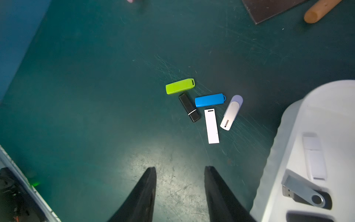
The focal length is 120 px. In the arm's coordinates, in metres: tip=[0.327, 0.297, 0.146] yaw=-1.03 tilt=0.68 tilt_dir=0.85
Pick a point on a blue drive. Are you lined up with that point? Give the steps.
Blue drive: at (210, 100)
Where the gripper would land, going straight down: (194, 150)
Offset right in the picture ≈ 0.030 m
Offset up in the picture ≈ 0.086 m
Picture right, in the arm's axes = (cos(yaw), sin(yaw)) = (cos(-1.03), sin(-1.03)) = (0.515, -0.857)
Picture up, in the arm's axes = (-sin(yaw), cos(yaw)) = (0.857, 0.515)
Move = offset right × picture right + offset up × picture up = 0.030 × (0.515, -0.857) + 0.086 × (0.857, 0.515) = (0.089, 0.019) m
Goal = tip + move = (0.327, 0.297) + (0.089, 0.019) = (0.416, 0.316) m
Distance to move = √(0.089² + 0.019²) = 0.091 m
Lined up (within 0.02 m)? 0.091 ≥ 0.02, so no
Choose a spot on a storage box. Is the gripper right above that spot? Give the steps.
Storage box: at (284, 134)
Where the gripper would land, going straight down: (194, 150)
Offset right in the picture ≈ 0.119 m
Offset up in the picture ≈ 0.030 m
Picture right, in the arm's axes = (cos(yaw), sin(yaw)) = (cos(-1.03), sin(-1.03)) = (0.515, -0.857)
Picture up, in the arm's axes = (-sin(yaw), cos(yaw)) = (0.857, 0.515)
Move = offset right × picture right + offset up × picture up = 0.119 × (0.515, -0.857) + 0.030 × (0.857, 0.515) = (0.087, -0.087) m
Goal = tip + move = (0.327, 0.297) + (0.087, -0.087) = (0.414, 0.210) m
Distance to move = √(0.087² + (-0.087)²) = 0.123 m
Lined up (within 0.02 m)? 0.123 ≥ 0.02, so no
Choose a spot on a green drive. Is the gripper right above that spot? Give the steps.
Green drive: at (180, 86)
Where the gripper would land, going straight down: (194, 150)
Offset right in the picture ≈ -0.026 m
Offset up in the picture ≈ 0.114 m
Picture right, in the arm's axes = (cos(yaw), sin(yaw)) = (cos(-1.03), sin(-1.03)) = (0.515, -0.857)
Picture up, in the arm's axes = (-sin(yaw), cos(yaw)) = (0.857, 0.515)
Move = offset right × picture right + offset up × picture up = -0.026 × (0.515, -0.857) + 0.114 × (0.857, 0.515) = (0.084, 0.081) m
Goal = tip + move = (0.327, 0.297) + (0.084, 0.081) = (0.411, 0.378) m
Distance to move = √(0.084² + 0.081²) = 0.117 m
Lined up (within 0.02 m)? 0.117 ≥ 0.02, so no
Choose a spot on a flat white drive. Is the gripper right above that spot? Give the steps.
Flat white drive: at (211, 125)
Where the gripper would land, going straight down: (194, 150)
Offset right in the picture ≈ 0.031 m
Offset up in the picture ≈ 0.042 m
Picture right, in the arm's axes = (cos(yaw), sin(yaw)) = (cos(-1.03), sin(-1.03)) = (0.515, -0.857)
Picture up, in the arm's axes = (-sin(yaw), cos(yaw)) = (0.857, 0.515)
Move = offset right × picture right + offset up × picture up = 0.031 × (0.515, -0.857) + 0.042 × (0.857, 0.515) = (0.052, -0.005) m
Goal = tip + move = (0.327, 0.297) + (0.052, -0.005) = (0.379, 0.292) m
Distance to move = √(0.052² + (-0.005)²) = 0.052 m
Lined up (within 0.02 m)? 0.052 ≥ 0.02, so no
